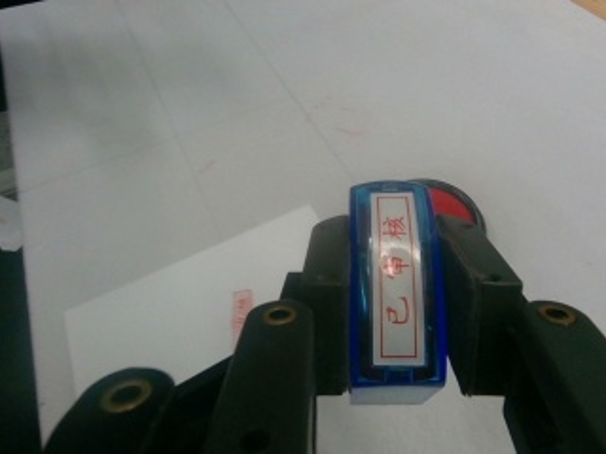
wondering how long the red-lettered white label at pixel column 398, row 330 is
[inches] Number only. 1.5
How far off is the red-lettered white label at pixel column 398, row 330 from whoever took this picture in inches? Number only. 3.4
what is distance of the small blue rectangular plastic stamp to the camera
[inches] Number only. 3.5
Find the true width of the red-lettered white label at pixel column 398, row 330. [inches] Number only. 0.4
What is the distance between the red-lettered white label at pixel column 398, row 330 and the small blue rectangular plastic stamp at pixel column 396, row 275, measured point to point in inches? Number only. 0.5
